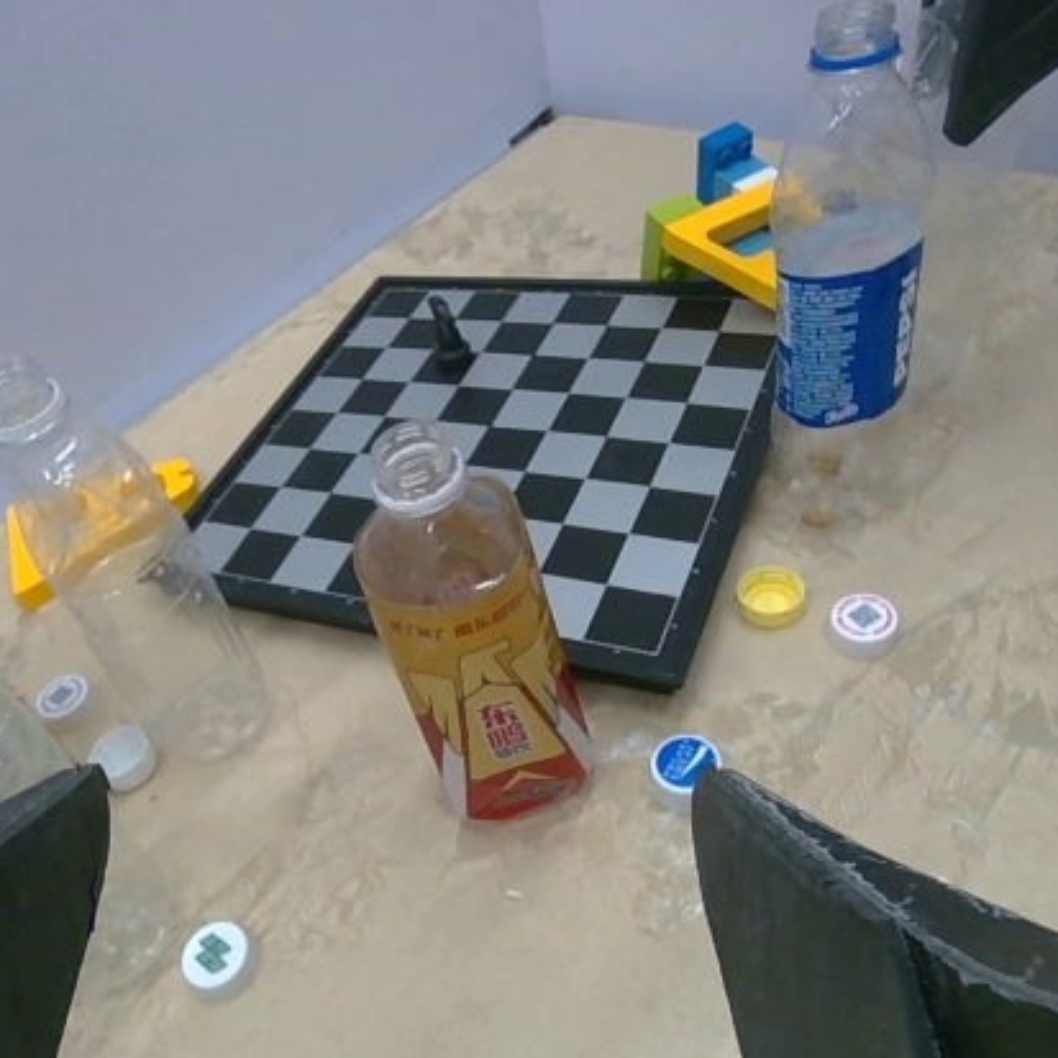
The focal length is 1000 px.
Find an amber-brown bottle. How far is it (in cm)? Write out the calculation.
Pixel: (444, 552)
Opposite edges: (388, 645), (545, 589)
Apparent span = √((545 - 388)² + (645 - 589)²) = 167 px
True span ≈ 5.9 cm
Distance from the camera = focal length · true span / apparent span = 1000 · 5.9 / 167 = 35.3 cm
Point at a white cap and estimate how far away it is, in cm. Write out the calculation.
Pixel: (216, 961)
Opposite edges: (216, 923), (216, 997)
Apparent span = 997 - 923 = 74 px
True span ≈ 3.0 cm
Distance from the camera = focal length · true span / apparent span = 1000 · 3.0 / 74 = 40.5 cm
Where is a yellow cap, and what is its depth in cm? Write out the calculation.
Pixel: (769, 590)
Opposite edges: (739, 598), (805, 598)
Apparent span = 805 - 739 = 66 px
True span ≈ 3.1 cm
Distance from the camera = focal length · true span / apparent span = 1000 · 3.1 / 66 = 47.0 cm
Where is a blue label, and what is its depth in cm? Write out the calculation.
Pixel: (841, 326)
Opposite edges: (780, 335), (913, 335)
Apparent span = 913 - 780 = 133 px
True span ≈ 5.8 cm
Distance from the camera = focal length · true span / apparent span = 1000 · 5.8 / 133 = 43.6 cm
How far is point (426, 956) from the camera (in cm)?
39.9
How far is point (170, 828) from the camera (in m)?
0.470
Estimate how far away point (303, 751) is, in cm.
48.3
